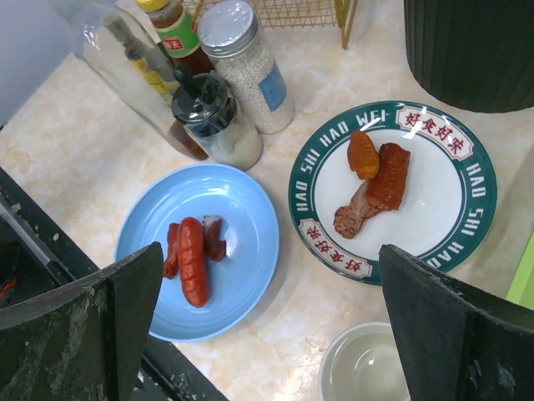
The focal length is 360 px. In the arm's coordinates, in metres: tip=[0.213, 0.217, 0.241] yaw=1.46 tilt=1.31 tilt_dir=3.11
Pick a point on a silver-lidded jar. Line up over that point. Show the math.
Silver-lidded jar: at (231, 37)
Where the gripper would land: (337, 319)
Error right in the picture ≈ -0.059 m
Error up in the picture ≈ 0.223 m
Picture right, in the arm's axes = (cos(yaw), sin(yaw)) = (cos(1.46), sin(1.46)) = (0.111, 0.994)
Picture up, in the arm's axes = (-sin(yaw), cos(yaw)) = (-0.994, 0.111)
Move = error right · picture right + error up · picture up = -0.059 · (0.111, 0.994) + 0.223 · (-0.994, 0.111) = (-0.228, -0.034) m
New position = tip + move = (0.213, 0.217) + (-0.228, -0.034) = (-0.015, 0.183) m
Length of the move = √((-0.228)² + (-0.034)²) = 0.231 m
Lined up already (within 0.02 m)? 0.231 ≥ 0.02, so no
